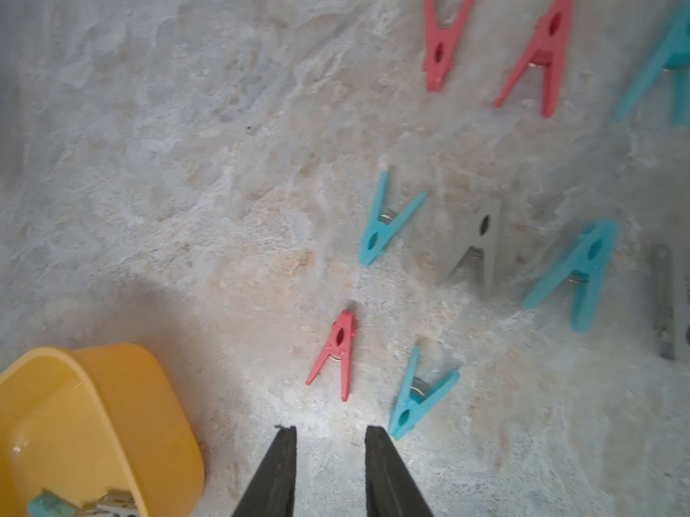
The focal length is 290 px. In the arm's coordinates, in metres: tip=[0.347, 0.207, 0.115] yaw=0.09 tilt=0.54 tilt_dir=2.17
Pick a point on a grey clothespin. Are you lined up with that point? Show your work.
Grey clothespin: pixel (476, 239)
Going straight down, the gripper lands at: (377, 352)
Gap right in the image ≈ 0.060 m
Gap up in the image ≈ 0.069 m
Image right, in the arm's axes = (cos(yaw), sin(yaw)) = (cos(0.09), sin(0.09)) = (0.996, 0.090)
Image up, in the arm's axes = (-sin(yaw), cos(yaw)) = (-0.090, 0.996)
Move = gap right × image right + gap up × image up = 0.060 × (0.996, 0.090) + 0.069 × (-0.090, 0.996) = (0.054, 0.074) m
Goal = tip + move = (0.347, 0.207) + (0.054, 0.074) = (0.401, 0.281) m
Distance to move = √(0.054² + 0.074²) = 0.092 m
Lined up (within 0.02 m)? 0.092 ≥ 0.02, so no
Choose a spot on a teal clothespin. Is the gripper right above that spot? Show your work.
Teal clothespin: pixel (585, 261)
Going straight down, the gripper lands at: (377, 352)
Gap right in the image ≈ 0.111 m
Gap up in the image ≈ 0.056 m
Image right, in the arm's axes = (cos(yaw), sin(yaw)) = (cos(0.09), sin(0.09)) = (0.996, 0.090)
Image up, in the arm's axes = (-sin(yaw), cos(yaw)) = (-0.090, 0.996)
Move = gap right × image right + gap up × image up = 0.111 × (0.996, 0.090) + 0.056 × (-0.090, 0.996) = (0.106, 0.066) m
Goal = tip + move = (0.347, 0.207) + (0.106, 0.066) = (0.453, 0.273) m
Distance to move = √(0.106² + 0.066²) = 0.125 m
Lined up (within 0.02 m)? 0.125 ≥ 0.02, so no
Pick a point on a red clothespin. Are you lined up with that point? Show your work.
Red clothespin: pixel (545, 51)
Going straight down, the gripper lands at: (377, 352)
Gap right in the image ≈ 0.091 m
Gap up in the image ≈ 0.160 m
Image right, in the arm's axes = (cos(yaw), sin(yaw)) = (cos(0.09), sin(0.09)) = (0.996, 0.090)
Image up, in the arm's axes = (-sin(yaw), cos(yaw)) = (-0.090, 0.996)
Move = gap right × image right + gap up × image up = 0.091 × (0.996, 0.090) + 0.160 × (-0.090, 0.996) = (0.076, 0.168) m
Goal = tip + move = (0.347, 0.207) + (0.076, 0.168) = (0.423, 0.375) m
Distance to move = √(0.076² + 0.168²) = 0.184 m
Lined up (within 0.02 m)? 0.184 ≥ 0.02, so no
